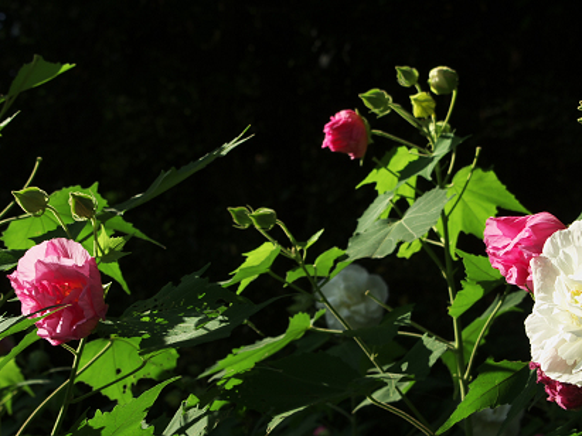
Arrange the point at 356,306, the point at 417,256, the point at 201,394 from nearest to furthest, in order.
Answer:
the point at 201,394 < the point at 356,306 < the point at 417,256

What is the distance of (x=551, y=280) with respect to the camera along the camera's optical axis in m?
0.70

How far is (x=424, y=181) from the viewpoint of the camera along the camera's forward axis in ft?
4.55

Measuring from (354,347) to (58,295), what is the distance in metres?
0.64

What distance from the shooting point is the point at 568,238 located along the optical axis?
69 cm

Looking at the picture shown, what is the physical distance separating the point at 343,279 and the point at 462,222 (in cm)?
47

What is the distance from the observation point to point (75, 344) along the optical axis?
1.14 m

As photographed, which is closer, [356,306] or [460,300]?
[460,300]

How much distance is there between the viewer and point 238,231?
3.55m

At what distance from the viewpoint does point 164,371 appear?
41.9 inches

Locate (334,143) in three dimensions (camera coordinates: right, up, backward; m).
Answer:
(0.06, 0.10, -1.12)

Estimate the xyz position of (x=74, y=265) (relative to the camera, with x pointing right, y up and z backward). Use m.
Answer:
(-0.21, -0.05, -0.80)

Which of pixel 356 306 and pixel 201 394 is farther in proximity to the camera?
pixel 356 306

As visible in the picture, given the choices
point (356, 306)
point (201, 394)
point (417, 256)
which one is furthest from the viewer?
point (417, 256)

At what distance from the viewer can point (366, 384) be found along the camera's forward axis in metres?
0.89

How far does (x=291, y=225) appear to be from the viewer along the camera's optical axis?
3620mm

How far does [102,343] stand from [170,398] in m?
1.38

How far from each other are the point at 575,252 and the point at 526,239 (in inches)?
2.0

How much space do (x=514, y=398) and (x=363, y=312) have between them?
78 centimetres

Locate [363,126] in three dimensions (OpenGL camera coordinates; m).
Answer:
(0.10, 0.12, -1.13)

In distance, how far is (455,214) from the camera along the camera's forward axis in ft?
3.86

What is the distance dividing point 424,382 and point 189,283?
723 millimetres
